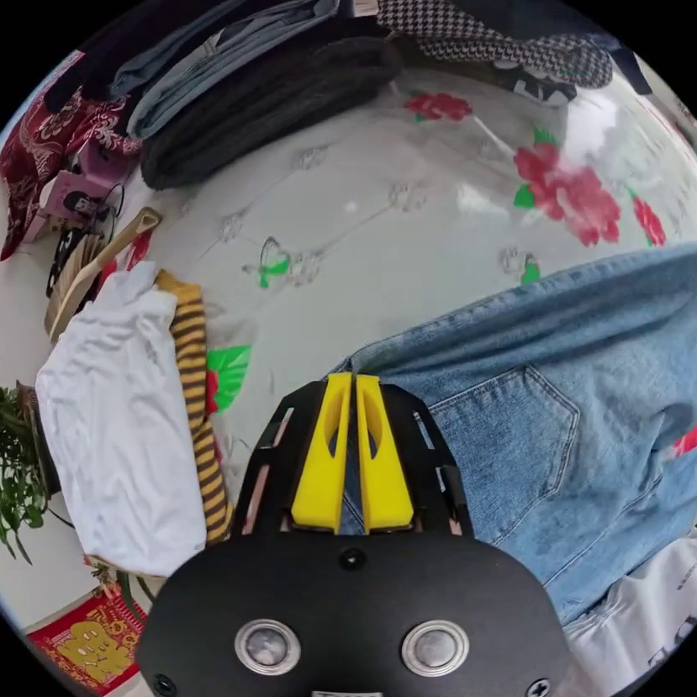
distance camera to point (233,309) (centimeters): 23
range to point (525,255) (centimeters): 17
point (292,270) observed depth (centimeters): 21
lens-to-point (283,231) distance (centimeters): 22
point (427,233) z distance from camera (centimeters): 19
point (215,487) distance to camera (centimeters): 21
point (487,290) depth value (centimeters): 17
